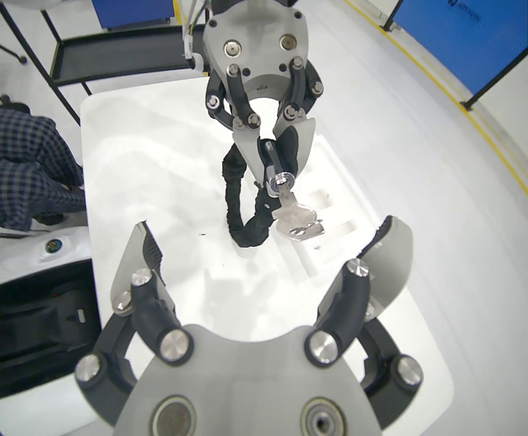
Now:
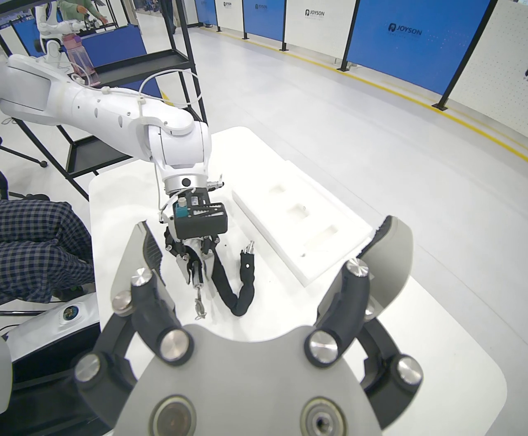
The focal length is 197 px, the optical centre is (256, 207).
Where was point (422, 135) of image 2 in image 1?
[440, 131]
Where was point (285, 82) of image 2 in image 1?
[319, 23]
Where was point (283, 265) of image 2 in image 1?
[294, 251]
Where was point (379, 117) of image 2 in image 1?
[407, 98]
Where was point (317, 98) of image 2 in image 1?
[349, 55]
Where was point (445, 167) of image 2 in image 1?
[450, 171]
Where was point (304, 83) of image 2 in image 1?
[340, 30]
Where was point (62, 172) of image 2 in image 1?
[46, 77]
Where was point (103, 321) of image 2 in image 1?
[98, 276]
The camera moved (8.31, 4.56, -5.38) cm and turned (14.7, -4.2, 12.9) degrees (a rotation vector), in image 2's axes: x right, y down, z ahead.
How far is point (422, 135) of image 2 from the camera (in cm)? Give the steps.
In image 1: (440, 131)
Lens distortion: too large to triangulate
Depth by eye ≈ 179.7 cm
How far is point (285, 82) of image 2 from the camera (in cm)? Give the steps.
In image 1: (319, 23)
Lens distortion: too large to triangulate
Depth by eye ≈ 258.2 cm
